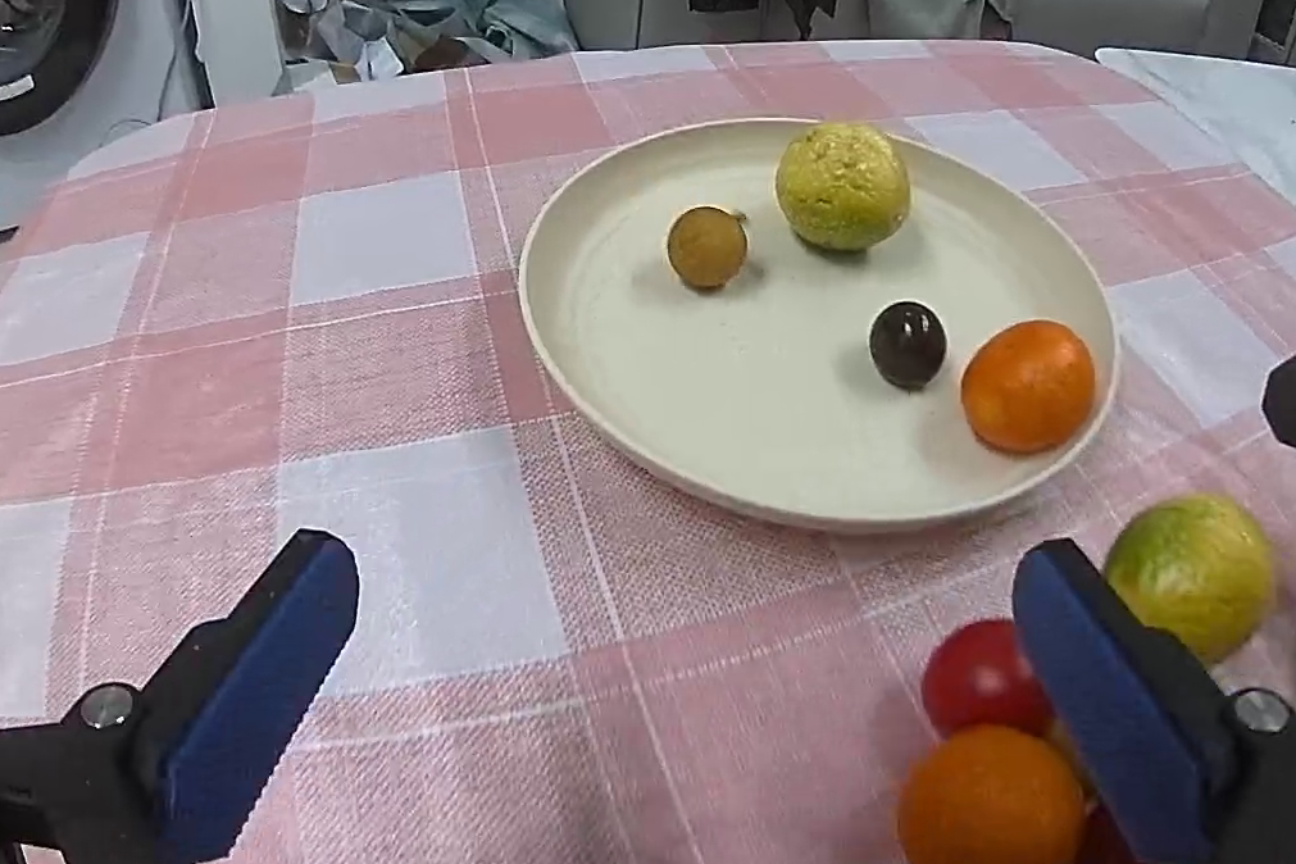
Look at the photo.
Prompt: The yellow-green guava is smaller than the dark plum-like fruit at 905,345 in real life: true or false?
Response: false

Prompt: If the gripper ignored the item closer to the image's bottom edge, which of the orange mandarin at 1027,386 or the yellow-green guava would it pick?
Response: the yellow-green guava

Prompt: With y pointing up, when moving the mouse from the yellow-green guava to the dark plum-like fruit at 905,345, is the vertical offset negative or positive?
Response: negative

